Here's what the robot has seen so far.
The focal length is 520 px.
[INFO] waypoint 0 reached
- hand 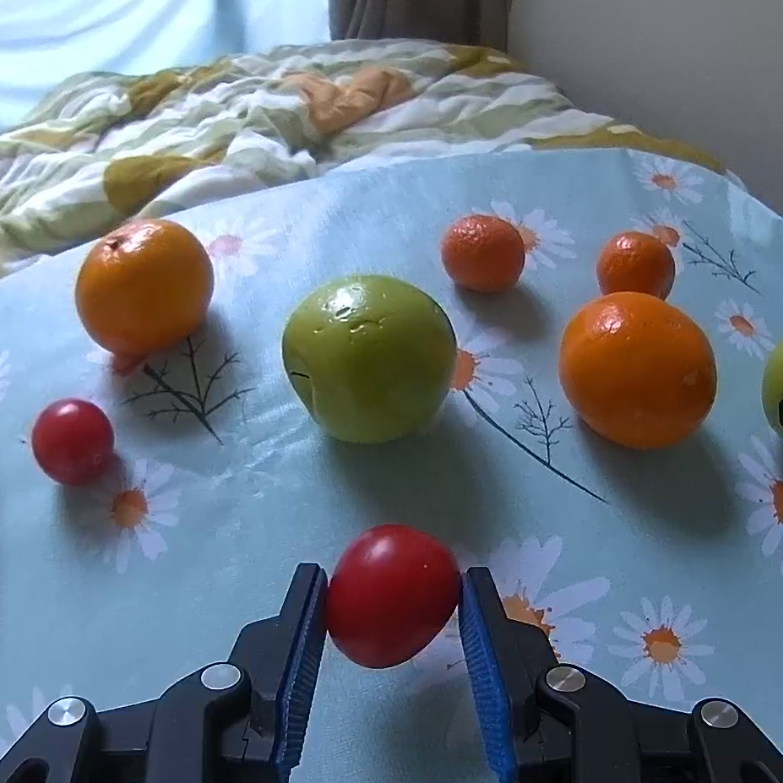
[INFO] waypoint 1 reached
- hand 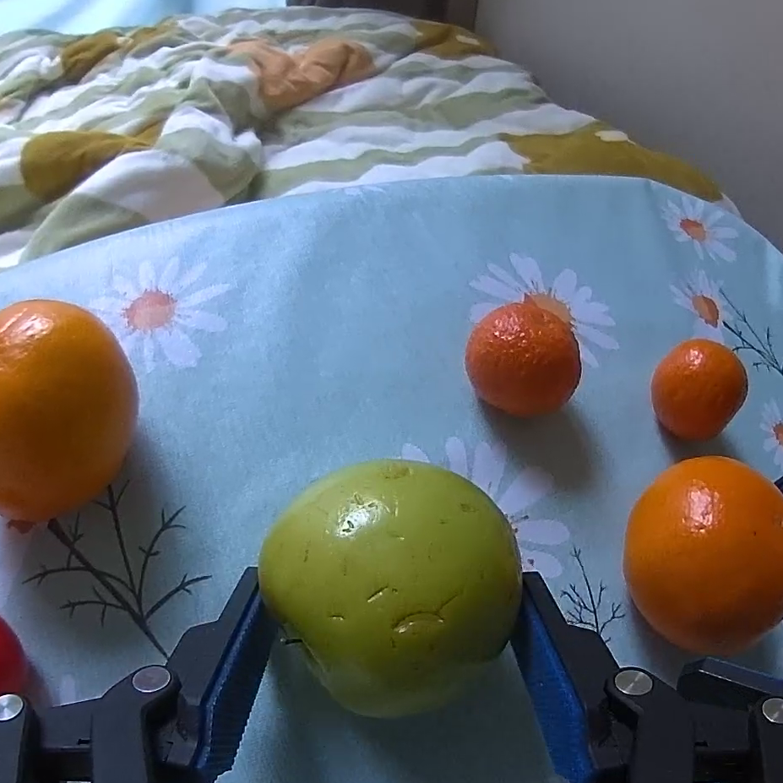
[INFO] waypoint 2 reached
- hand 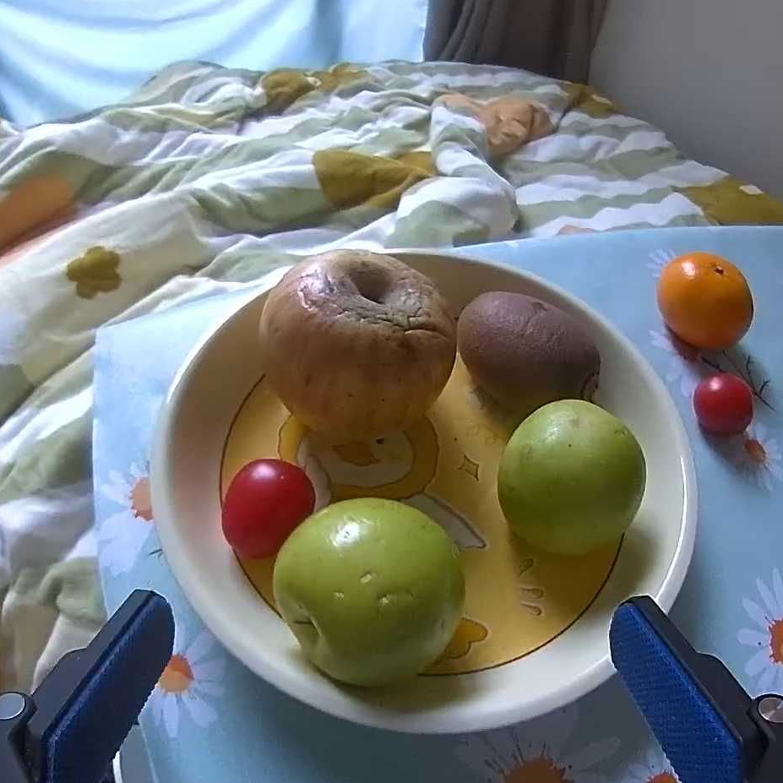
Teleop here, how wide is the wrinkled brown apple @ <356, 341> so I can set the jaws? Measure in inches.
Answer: 2.6
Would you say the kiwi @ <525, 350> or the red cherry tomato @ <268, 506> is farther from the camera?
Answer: kiwi
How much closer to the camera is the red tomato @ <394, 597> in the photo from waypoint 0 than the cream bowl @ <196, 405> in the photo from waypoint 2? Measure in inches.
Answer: 3.0
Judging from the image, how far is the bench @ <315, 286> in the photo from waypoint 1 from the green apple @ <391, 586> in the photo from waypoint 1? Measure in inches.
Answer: 5.0
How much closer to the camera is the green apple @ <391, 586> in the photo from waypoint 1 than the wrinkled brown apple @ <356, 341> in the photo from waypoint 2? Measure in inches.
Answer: 2.8
